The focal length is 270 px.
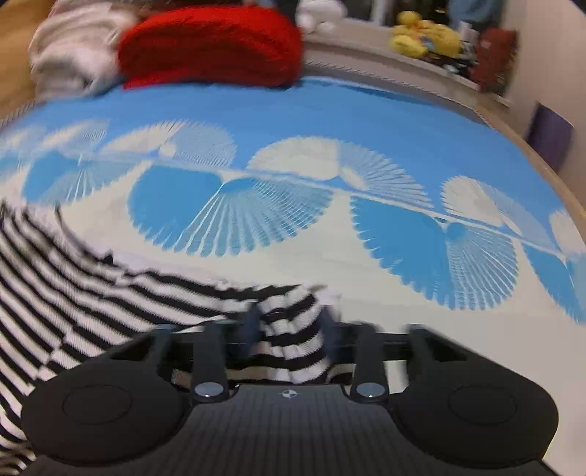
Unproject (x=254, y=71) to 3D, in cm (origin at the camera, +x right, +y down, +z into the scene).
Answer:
(-10.5, -48.0, 63.3)

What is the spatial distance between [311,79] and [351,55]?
1.249 feet

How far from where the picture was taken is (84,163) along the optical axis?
0.361 m

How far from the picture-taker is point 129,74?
63.9cm

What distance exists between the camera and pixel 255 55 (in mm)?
586

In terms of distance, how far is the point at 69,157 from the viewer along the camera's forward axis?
14.61 inches

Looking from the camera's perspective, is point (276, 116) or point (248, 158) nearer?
point (248, 158)

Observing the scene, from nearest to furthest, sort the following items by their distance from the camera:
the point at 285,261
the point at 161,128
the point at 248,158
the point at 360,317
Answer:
the point at 360,317, the point at 285,261, the point at 248,158, the point at 161,128

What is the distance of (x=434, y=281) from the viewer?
0.260 metres

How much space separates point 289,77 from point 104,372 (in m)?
0.792

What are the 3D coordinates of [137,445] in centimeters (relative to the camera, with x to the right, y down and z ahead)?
(-2.8, 3.6, 3.4)

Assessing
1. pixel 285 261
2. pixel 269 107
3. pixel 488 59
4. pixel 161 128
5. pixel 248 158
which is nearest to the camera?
pixel 285 261

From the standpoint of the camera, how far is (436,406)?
0.045 meters

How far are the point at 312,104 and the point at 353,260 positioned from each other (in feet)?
1.600

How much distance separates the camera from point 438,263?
0.917 feet

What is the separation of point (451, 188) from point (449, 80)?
3.028 feet

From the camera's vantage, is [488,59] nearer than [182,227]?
No

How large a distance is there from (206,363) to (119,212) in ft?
0.983

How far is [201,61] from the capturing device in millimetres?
616

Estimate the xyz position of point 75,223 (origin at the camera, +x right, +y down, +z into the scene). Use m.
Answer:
(-0.270, -0.029, 0.262)

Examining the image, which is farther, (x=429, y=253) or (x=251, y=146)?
(x=251, y=146)

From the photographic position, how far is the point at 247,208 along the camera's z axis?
1.024ft

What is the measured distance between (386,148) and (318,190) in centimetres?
21.8
